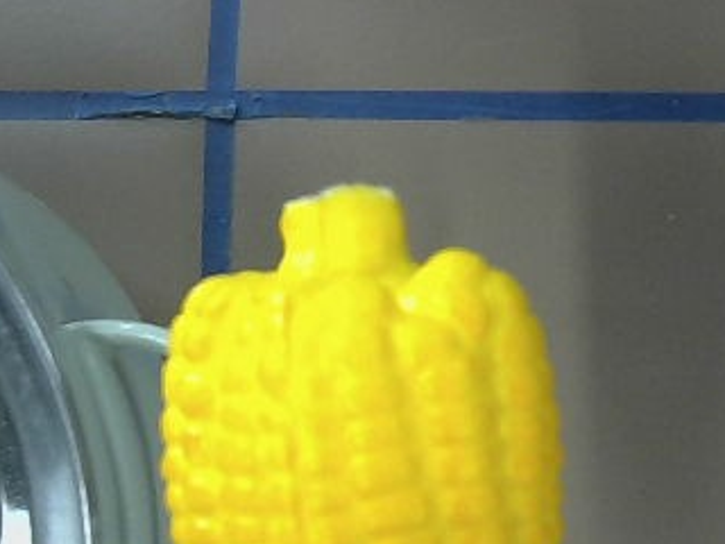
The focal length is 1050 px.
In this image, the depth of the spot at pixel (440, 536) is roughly 4.5 in.
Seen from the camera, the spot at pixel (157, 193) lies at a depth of 14.1 in.
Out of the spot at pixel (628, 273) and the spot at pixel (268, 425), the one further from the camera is the spot at pixel (628, 273).
